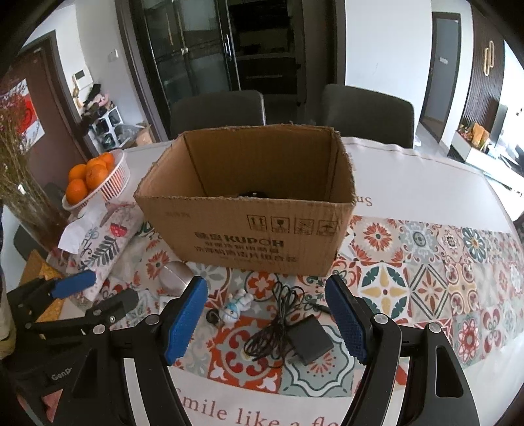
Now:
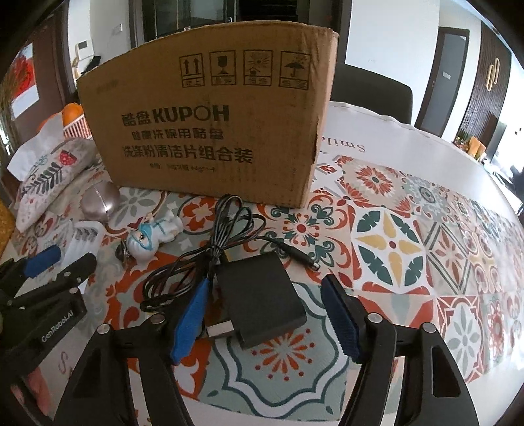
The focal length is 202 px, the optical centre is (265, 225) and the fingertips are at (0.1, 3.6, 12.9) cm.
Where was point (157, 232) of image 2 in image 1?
[239, 306]
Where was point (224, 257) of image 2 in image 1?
[286, 321]
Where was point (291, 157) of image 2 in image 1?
[321, 259]
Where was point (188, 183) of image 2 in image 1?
[249, 266]
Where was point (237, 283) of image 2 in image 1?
[298, 335]
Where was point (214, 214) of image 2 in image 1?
[271, 285]
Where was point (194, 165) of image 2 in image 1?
[256, 260]
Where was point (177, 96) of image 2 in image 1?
[245, 232]
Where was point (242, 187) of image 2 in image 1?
[289, 269]
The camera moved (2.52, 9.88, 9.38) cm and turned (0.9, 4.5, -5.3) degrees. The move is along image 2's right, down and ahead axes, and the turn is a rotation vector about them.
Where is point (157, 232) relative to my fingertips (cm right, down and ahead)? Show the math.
Same point in image 1: (239, 306)
Lens distortion: too large to triangulate
Depth by eye ~ 14.5 cm
Right of the camera ~ -8.6 cm
Down from the camera ~ 0.6 cm
Offset = (right, down, depth) - fingertips = (-8.6, 0.6, 14.5) - (0.1, 3.6, 12.9) = (-8.7, -3.0, 1.6) cm
Between the fingers? no
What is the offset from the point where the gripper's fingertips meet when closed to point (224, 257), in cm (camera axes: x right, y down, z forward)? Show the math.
Same point in image 1: (286, 321)
Lens distortion: too large to triangulate
Depth by eye ~ 12.9 cm
Right of the camera = (x - centre x) * depth / focal length = (224 - 265) * 12.9 / 202 = -2.6 cm
Down from the camera = (y - centre y) * depth / focal length = (257 - 225) * 12.9 / 202 = 2.0 cm
Offset = (right, down, depth) - fingertips = (-2.6, 2.0, 12.9) - (0.1, 3.6, 12.9) = (-2.7, -1.6, 0.0) cm
Between the fingers? maybe
